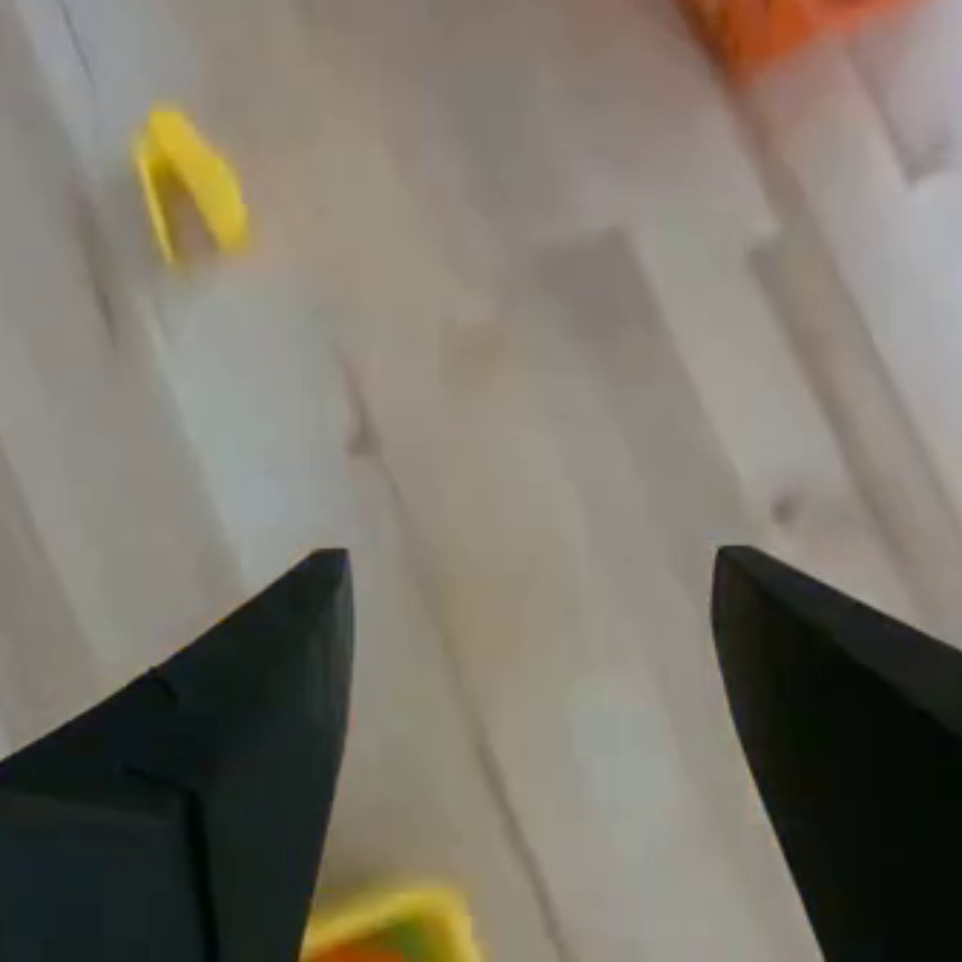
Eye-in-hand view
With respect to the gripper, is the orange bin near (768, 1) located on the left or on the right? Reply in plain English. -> To grasp the orange bin near (768, 1), the jaws have to slide right.
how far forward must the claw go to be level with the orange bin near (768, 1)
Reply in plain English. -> The gripper's remaining advance to be level with the orange bin near (768, 1) is 0.163 metres.
